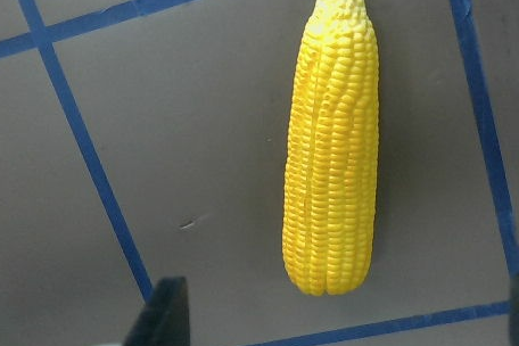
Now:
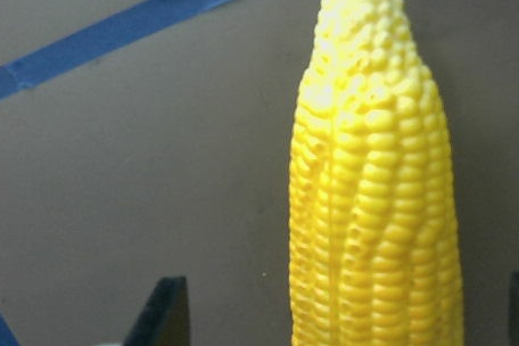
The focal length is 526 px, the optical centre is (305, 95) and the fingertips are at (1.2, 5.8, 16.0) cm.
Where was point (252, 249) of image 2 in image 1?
[264, 124]
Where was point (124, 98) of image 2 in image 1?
[201, 27]
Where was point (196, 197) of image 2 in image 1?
[235, 90]
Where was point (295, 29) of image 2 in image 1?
out of view
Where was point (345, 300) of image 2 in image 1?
[318, 132]
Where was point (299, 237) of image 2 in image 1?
[298, 102]
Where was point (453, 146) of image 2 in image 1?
[380, 64]
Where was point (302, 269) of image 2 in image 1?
[297, 119]
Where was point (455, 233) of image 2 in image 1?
[377, 109]
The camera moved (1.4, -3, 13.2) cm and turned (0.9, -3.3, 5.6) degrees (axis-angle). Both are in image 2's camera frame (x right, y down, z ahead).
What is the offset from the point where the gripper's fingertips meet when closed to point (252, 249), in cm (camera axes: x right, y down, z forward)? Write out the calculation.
In image 1: (264, 124)
Lens distortion: small
Corrected for the turn = (264, 124) rotated by (-0.9, 3.3, -5.6) degrees = (298, 135)
Parallax in y = 135 - 249 = -114 px
Pixels from centre = 135 - 95 = 40 px
Depth = (focal length × move down - pixels from centre × move ahead) / parallax = (526 × (-3) - 40 × 13.2) / (-114) = (-1578 - 528) / (-114) = -2106 / (-114) = 18.5 cm
Right of the camera = (x - centre x) × depth / focal length = (252 - 305) × 18.5 / 526 = -1.9 cm
Down from the camera = (y - centre y) × depth / focal length = (249 - 95) × 18.5 / 526 = 5.4 cm
From the fingertips = (right, down, depth) - fingertips = (-1.9, 5.4, 18.5) - (1.2, 5.8, 16.0) = (-3.1, -0.4, 2.5) cm
If I closed now, would that point be between the fingertips? no
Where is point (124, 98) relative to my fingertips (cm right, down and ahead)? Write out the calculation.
In image 1: (201, 27)
Lens distortion: small
Corrected for the turn = (201, 27) rotated by (-0.9, 3.3, -5.6) degrees = (227, 45)
Parallax in x = 227 - 124 = 103 px
Pixels from centre = 227 - 305 = -78 px
Depth = (focal length × move right - pixels from centre × move ahead) / parallax = (526 × 1.4 - (-78) × 13.2) / 103 = (736.4 - (-1029.6)) / 103 = 1766 / 103 = 17.1 cm
Right of the camera = (x - centre x) × depth / focal length = (124 - 305) × 17.1 / 526 = -5.9 cm
Down from the camera = (y - centre y) × depth / focal length = (98 - 95) × 17.1 / 526 = 0.1 cm
From the fingertips = (right, down, depth) - fingertips = (-5.9, 0.1, 17.1) - (1.2, 5.8, 16.0) = (-7.1, -5.7, 1.1) cm
If I closed now, would that point be between the fingertips? no
